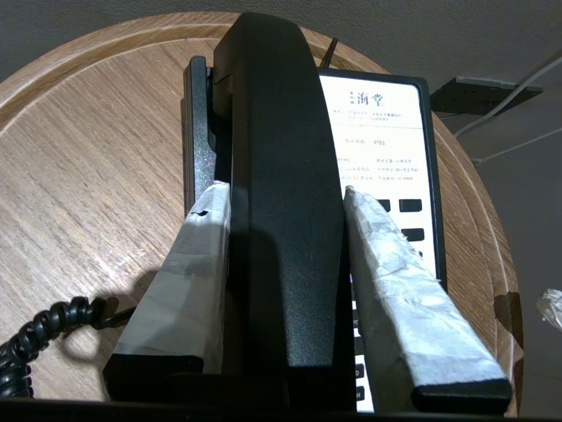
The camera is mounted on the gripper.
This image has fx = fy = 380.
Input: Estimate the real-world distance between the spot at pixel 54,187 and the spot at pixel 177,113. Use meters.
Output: approximately 0.092 m
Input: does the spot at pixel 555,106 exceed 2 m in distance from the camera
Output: no
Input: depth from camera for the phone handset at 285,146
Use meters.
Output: approximately 0.109 m
